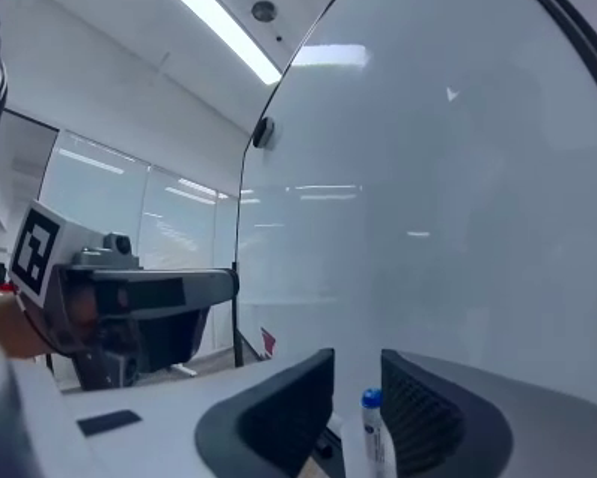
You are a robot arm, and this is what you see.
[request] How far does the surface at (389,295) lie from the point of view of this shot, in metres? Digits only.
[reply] 0.211
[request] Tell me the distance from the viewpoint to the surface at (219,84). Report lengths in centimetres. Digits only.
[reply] 253.9
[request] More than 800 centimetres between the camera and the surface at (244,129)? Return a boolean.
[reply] false
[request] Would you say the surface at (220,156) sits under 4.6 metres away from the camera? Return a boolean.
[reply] true
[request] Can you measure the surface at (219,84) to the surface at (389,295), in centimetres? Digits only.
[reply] 324.6
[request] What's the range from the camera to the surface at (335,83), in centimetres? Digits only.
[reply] 34.4
